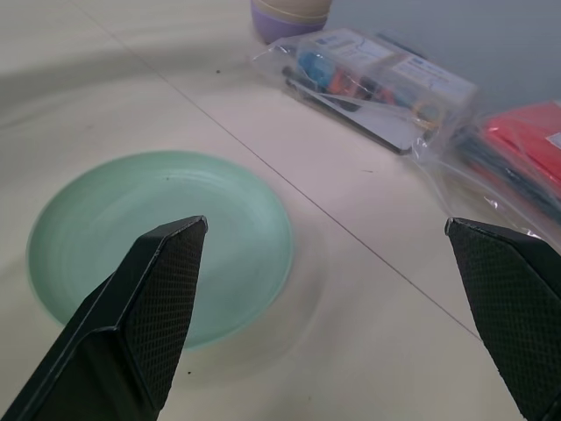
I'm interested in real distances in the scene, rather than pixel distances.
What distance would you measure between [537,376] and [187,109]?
428 millimetres

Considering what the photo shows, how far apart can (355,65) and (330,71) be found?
0.035 meters

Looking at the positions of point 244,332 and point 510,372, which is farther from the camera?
point 244,332

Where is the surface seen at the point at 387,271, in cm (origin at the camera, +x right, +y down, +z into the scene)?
(10.2, 5.6, 31.4)

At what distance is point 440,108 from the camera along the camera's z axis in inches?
16.62

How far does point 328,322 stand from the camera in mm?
263

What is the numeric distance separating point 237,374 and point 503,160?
37.4 cm

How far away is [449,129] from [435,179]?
0.074 m

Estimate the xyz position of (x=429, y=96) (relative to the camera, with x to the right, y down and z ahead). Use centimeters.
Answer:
(19.1, -14.1, 42.5)

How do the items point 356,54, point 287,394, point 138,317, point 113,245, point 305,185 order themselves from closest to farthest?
1. point 138,317
2. point 287,394
3. point 113,245
4. point 305,185
5. point 356,54

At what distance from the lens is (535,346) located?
66mm

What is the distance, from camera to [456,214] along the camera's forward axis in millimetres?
373

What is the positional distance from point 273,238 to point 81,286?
0.149m

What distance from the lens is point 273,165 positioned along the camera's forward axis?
0.388 metres

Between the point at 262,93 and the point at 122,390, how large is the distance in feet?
1.556

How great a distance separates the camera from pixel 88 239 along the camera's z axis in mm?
268

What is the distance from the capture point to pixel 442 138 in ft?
1.389

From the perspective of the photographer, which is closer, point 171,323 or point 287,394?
point 171,323

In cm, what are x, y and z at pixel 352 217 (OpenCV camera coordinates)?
(7.9, 0.8, 35.5)

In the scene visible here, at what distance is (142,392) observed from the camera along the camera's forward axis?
0.208ft

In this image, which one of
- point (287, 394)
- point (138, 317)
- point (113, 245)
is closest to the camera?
point (138, 317)

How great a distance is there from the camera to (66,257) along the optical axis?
0.250 m

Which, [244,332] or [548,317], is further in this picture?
[244,332]
